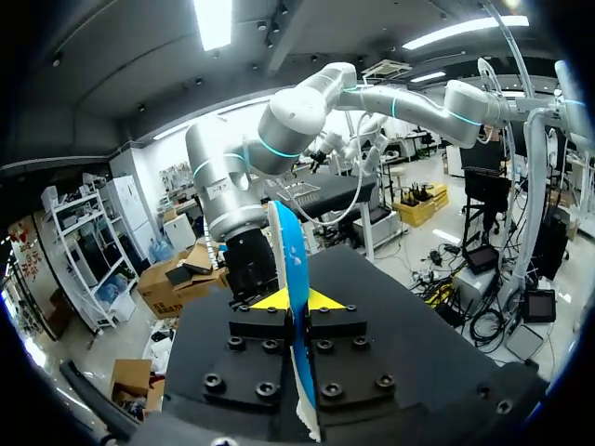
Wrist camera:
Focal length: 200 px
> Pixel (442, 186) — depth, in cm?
~225.4 centimeters
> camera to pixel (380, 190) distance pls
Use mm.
~2067 millimeters
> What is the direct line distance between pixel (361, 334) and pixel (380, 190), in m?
~2.212 meters
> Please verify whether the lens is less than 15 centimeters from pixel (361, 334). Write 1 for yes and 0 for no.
1
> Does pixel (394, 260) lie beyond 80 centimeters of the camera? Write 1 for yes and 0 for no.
1
